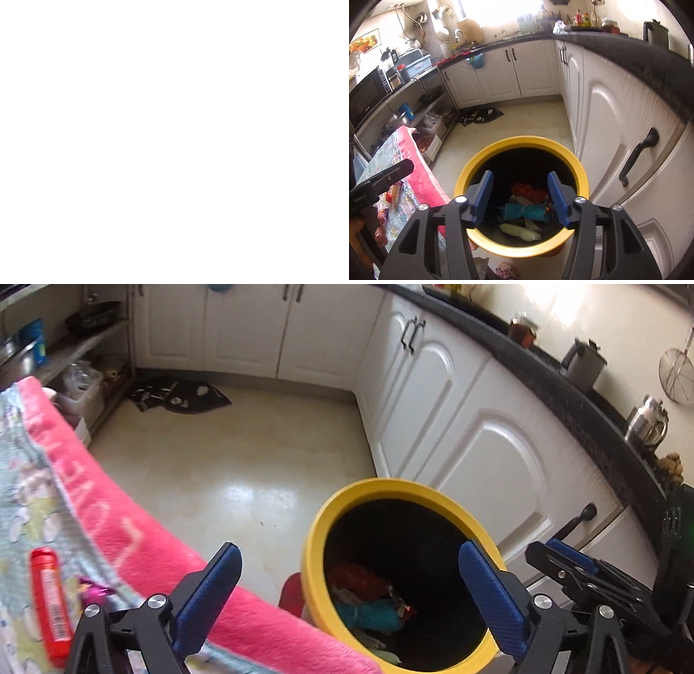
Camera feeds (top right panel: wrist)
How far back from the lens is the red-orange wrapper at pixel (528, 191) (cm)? 40.2 cm.
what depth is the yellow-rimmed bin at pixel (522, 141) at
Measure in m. 0.326 m.
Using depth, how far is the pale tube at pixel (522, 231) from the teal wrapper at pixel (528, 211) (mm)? 70 mm.
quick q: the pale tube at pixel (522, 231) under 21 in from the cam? Yes.
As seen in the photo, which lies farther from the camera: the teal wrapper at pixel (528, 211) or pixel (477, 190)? The teal wrapper at pixel (528, 211).
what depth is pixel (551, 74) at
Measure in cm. 113.3 cm.
